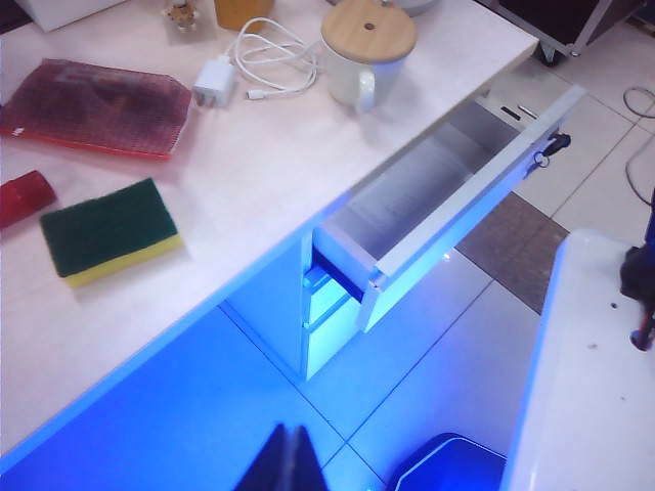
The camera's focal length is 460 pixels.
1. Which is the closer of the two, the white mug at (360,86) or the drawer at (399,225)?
the white mug
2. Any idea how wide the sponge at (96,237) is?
7 cm
